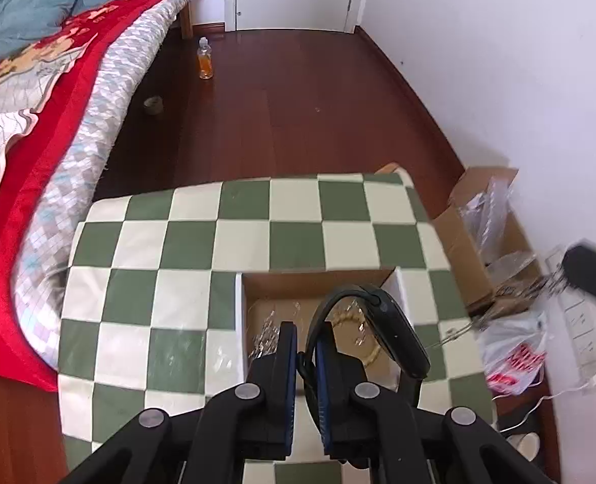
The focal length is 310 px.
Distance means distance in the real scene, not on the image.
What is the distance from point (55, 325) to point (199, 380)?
0.244m

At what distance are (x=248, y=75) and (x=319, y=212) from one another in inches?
52.70

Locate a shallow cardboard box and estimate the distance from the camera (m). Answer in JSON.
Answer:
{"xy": [317, 283], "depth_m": 0.356}

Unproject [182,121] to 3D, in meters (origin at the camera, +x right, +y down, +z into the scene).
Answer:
(-0.505, -0.528, 1.220)

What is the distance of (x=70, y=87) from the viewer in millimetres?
546

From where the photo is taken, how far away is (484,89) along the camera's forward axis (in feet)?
2.946

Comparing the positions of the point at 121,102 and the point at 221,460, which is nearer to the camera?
the point at 221,460

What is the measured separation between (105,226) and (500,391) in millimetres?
1048

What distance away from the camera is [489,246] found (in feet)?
2.822

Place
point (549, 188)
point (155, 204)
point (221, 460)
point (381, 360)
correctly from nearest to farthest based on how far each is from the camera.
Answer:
point (221, 460) → point (381, 360) → point (155, 204) → point (549, 188)

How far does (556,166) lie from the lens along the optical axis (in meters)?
0.649

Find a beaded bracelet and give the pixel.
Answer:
(370,351)

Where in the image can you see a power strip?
[580, 326]

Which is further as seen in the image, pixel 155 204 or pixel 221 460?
pixel 155 204

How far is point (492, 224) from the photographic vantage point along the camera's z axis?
0.843 m

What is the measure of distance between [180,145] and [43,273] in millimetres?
900

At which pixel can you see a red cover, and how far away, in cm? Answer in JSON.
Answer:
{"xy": [41, 167], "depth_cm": 42.0}

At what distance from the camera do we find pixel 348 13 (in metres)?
1.773

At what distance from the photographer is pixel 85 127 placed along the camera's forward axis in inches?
20.67

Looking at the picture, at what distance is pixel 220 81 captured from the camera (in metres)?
1.410

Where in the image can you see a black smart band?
(395, 326)

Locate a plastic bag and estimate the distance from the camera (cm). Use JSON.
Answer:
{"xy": [517, 351], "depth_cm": 62.2}

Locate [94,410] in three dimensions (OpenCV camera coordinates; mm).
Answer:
(-252, 204, 279)
